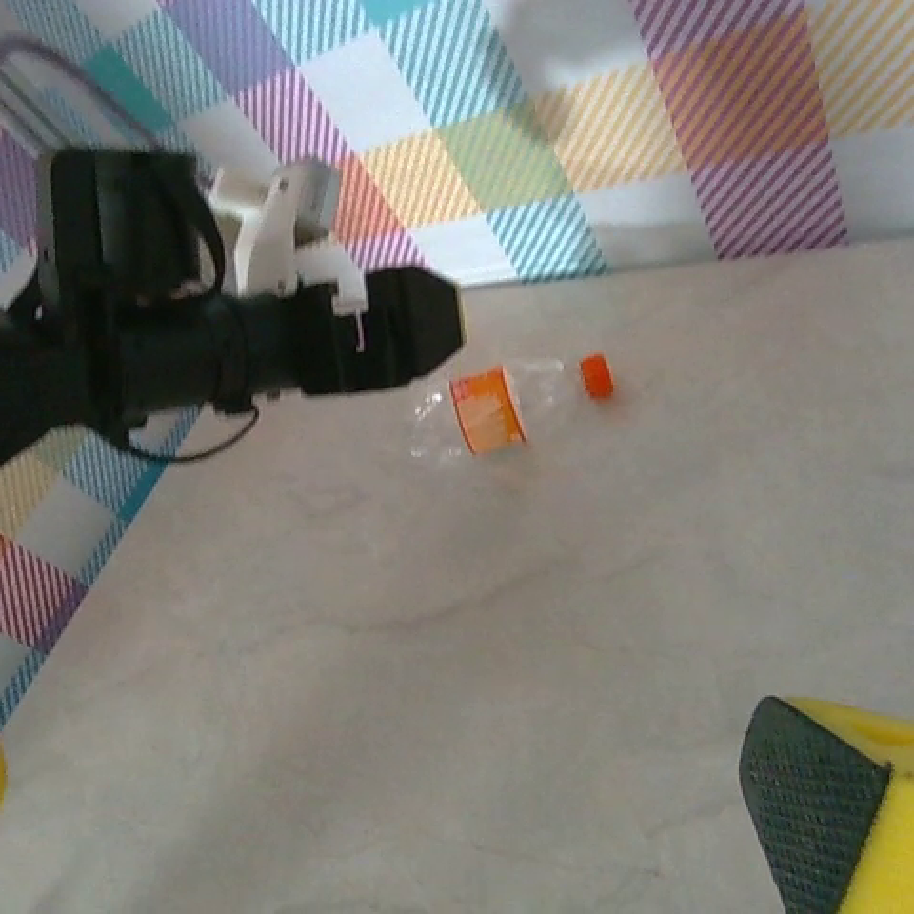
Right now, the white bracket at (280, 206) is 35.1 cm from the gripper tips.
